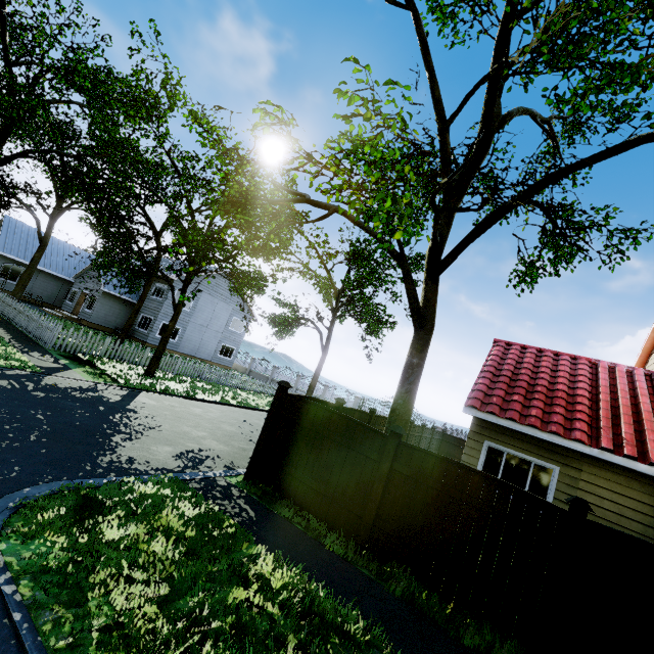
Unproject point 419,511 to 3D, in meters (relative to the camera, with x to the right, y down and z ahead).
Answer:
(1.59, 3.17, 5.61)

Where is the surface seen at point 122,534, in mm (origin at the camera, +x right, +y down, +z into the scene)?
(-2565, 2603, 4094)

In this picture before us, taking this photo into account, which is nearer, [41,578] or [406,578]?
[41,578]

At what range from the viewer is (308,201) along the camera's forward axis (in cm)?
1156

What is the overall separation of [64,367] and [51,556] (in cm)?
1048

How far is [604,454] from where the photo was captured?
8688mm

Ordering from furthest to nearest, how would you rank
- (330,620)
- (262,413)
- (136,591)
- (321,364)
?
(321,364), (262,413), (330,620), (136,591)

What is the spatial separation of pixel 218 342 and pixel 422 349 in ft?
90.5

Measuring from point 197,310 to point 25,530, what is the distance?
93.9ft

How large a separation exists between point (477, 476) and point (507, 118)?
10.7 metres

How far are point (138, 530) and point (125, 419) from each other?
17.0ft

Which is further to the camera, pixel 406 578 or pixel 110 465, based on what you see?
pixel 110 465

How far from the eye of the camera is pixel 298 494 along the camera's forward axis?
6.75 metres

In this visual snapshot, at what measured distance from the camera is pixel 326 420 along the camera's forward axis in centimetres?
697

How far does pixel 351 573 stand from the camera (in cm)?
513

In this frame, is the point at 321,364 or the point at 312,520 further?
the point at 321,364

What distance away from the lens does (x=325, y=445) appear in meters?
6.81

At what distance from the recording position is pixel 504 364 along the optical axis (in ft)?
40.6

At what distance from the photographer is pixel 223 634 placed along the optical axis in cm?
319

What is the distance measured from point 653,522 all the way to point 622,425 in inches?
93.2

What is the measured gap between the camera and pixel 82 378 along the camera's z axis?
11086 mm

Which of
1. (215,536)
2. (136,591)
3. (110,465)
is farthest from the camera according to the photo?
(110,465)

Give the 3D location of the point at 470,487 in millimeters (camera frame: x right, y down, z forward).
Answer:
(2358, 2644, 5371)
